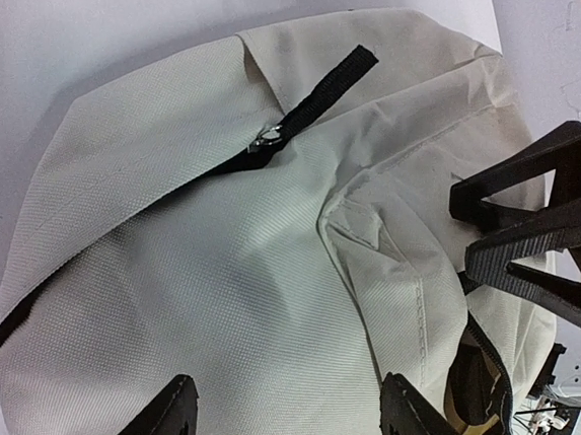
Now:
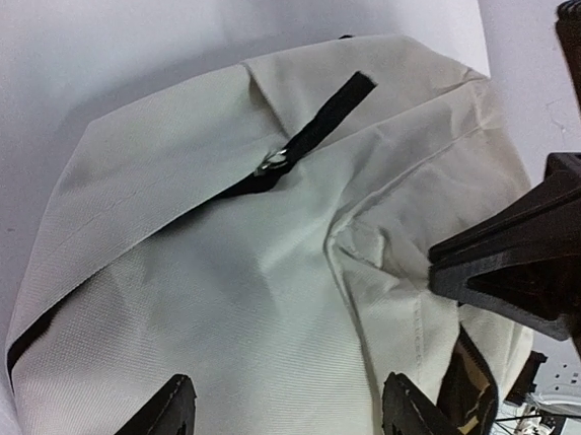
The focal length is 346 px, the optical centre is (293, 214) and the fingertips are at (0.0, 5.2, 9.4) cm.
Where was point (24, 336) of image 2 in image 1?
[5, 323]
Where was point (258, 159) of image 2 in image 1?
[251, 135]
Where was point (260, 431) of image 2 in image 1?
[258, 428]
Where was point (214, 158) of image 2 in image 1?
[205, 134]
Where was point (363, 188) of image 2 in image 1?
[360, 166]
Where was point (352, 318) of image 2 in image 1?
[354, 303]
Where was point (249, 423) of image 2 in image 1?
[247, 419]
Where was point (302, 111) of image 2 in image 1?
[299, 85]
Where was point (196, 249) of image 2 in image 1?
[185, 228]
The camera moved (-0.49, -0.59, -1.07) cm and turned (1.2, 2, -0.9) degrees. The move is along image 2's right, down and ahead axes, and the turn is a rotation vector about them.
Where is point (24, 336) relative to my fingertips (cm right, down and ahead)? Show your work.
Match in image 1: (5, 323)
Lens distortion: too large to triangulate
Depth: about 9.0 cm
Right of the camera: about -9.4 cm
Down from the camera: about 4.2 cm
Offset = (right, down, depth) - fingertips = (-9.4, 4.2, 9.0) - (0.0, 5.2, 9.4) = (-9.4, -1.0, -0.4) cm
Between the fingers? no
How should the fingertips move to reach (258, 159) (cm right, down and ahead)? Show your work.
Match in image 1: (251, 135)
Lens distortion: small
Without the rotation = (251, 135) rotated by (-1.2, -2, 0.9) degrees = (240, 141)
Parallax in x = 240 - 258 = -18 px
Pixels from centre = 240 - 293 = -53 px
Depth = (focal length * move right - pixels from centre * move ahead) / parallax = (346 * (-0.49) - (-53) * (-1.07)) / (-18) = (-169.54 - 56.71) / (-18) = -226.25 / (-18) = 12.6 cm
Right of the camera = (x - centre x) * depth / focal length = (258 - 293) * 12.6 / 346 = -1.3 cm
Down from the camera = (y - centre y) * depth / focal length = (159 - 214) * 12.6 / 346 = -2.0 cm
Offset = (right, down, depth) - fingertips = (-1.3, -2.0, 12.6) - (0.0, 5.2, 9.4) = (-1.3, -7.2, 3.2) cm
Between the fingers? no
